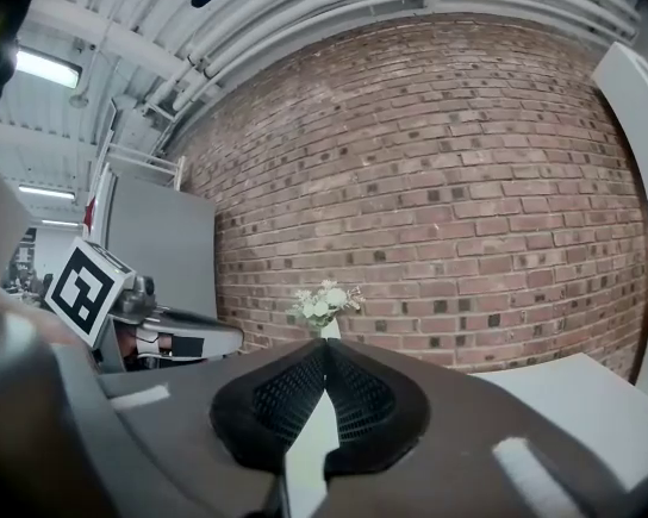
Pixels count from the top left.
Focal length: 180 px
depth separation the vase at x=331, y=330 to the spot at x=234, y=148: 0.335 meters
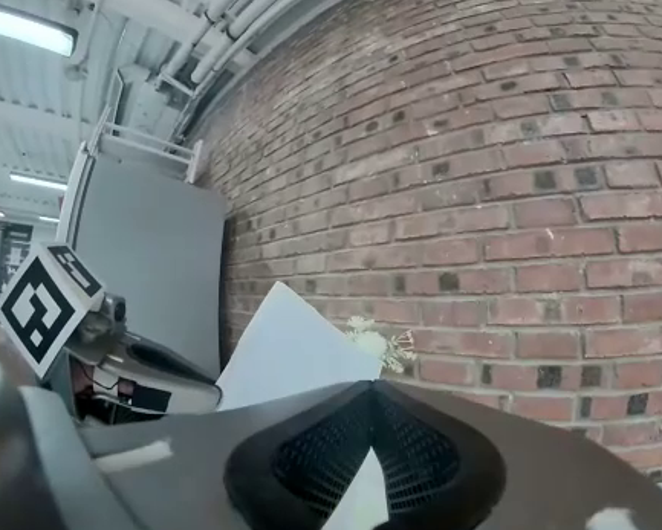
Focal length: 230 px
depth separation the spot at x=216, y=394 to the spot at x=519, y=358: 0.113 meters
